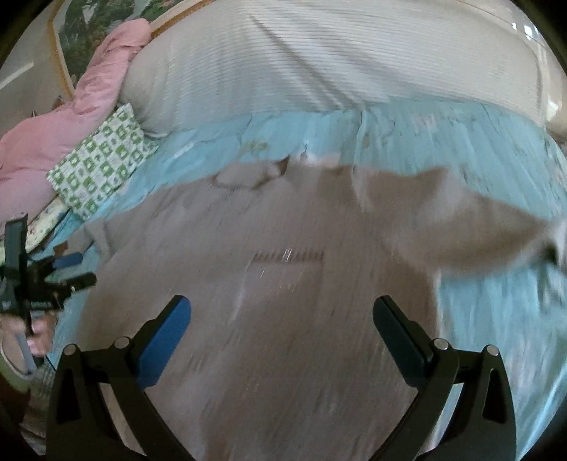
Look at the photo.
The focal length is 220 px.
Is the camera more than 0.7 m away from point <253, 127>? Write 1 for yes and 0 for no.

0

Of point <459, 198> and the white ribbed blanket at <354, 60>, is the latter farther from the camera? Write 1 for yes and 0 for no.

1

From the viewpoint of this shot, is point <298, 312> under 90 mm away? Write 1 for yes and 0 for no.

0

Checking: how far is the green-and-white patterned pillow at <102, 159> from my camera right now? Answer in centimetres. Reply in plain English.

From the lens, the green-and-white patterned pillow at <102, 159> is about 46.0 cm away.

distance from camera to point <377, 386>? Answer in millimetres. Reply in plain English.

The estimated depth of point <377, 386> from the camera is 122 mm.

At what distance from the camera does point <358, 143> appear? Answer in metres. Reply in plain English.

Along the camera's viewing axis, point <358, 143> is 0.340 m out.

